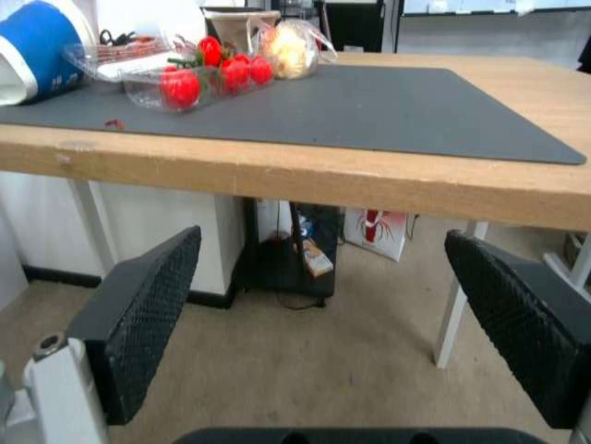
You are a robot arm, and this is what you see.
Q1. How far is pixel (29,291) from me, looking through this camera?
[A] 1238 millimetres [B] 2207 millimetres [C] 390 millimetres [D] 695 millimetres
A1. [A]

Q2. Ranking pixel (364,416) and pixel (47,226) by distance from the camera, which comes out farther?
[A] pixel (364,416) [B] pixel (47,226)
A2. [B]

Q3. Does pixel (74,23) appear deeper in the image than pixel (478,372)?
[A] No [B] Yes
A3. [A]

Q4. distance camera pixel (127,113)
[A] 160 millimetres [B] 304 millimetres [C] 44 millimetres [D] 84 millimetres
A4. [B]

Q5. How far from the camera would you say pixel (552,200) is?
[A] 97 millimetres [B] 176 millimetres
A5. [B]

